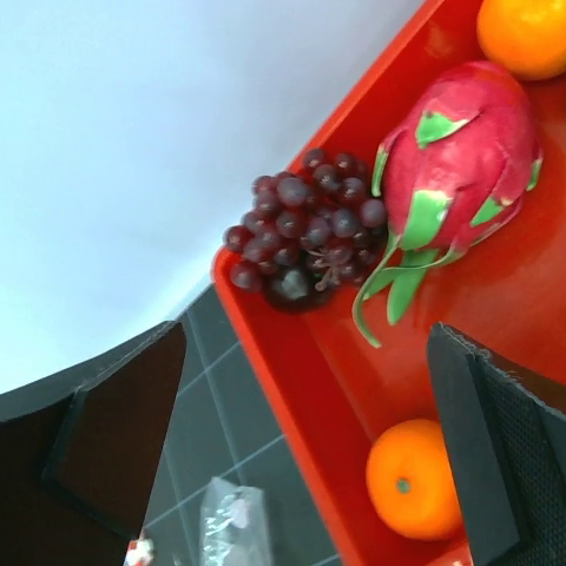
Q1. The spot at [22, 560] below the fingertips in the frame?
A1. Yes.

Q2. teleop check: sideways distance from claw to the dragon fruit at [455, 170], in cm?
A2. It's 8.5 cm to the right.

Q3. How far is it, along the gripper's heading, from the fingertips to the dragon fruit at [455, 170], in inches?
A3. Looks like 5.5 in.

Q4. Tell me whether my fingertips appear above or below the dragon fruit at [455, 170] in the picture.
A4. In the picture, the fingertips are below the dragon fruit at [455, 170].

